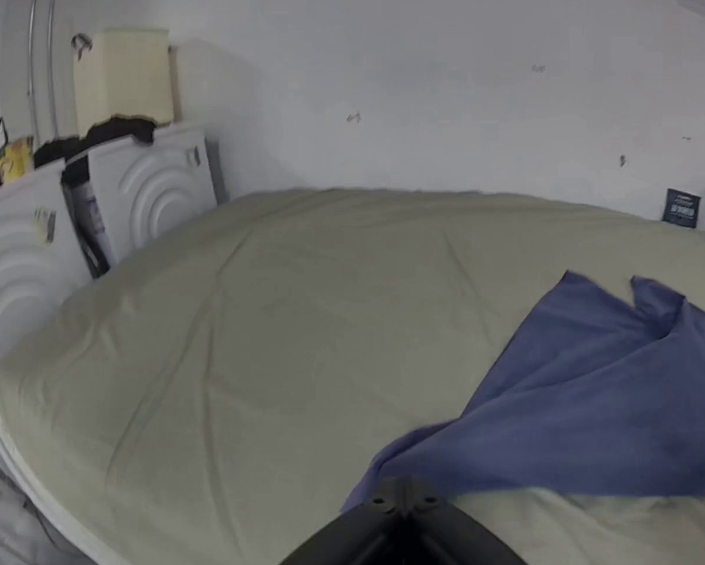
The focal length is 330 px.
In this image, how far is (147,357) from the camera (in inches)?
15.87

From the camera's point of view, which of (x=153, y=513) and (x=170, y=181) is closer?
(x=153, y=513)

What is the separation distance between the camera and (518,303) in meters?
0.414

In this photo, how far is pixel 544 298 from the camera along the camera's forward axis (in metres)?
0.406

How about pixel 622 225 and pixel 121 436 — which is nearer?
pixel 121 436

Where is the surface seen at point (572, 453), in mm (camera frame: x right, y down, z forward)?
(173, 132, 199)

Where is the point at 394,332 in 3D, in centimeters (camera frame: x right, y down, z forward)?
(4.9, 5.8, 38.6)

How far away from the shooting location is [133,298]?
1.868ft

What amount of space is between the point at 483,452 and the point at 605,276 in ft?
1.470

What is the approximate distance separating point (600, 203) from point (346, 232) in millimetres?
982

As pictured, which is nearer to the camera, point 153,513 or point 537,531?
point 537,531

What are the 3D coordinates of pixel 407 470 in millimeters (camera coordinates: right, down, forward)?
(35, 127, 199)

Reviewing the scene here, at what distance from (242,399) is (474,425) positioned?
0.742 feet

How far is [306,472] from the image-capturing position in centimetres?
23.4

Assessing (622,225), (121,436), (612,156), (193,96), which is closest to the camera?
(121,436)

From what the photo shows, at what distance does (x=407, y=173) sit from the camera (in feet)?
3.938

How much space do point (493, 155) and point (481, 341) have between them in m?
0.954

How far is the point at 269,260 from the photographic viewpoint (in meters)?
0.626

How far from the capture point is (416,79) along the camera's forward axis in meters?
1.035

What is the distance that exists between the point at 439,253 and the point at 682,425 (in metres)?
0.457

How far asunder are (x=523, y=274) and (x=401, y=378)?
0.978ft

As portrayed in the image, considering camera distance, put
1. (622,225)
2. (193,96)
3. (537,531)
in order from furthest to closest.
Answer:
(193,96), (622,225), (537,531)

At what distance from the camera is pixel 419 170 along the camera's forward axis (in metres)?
1.180
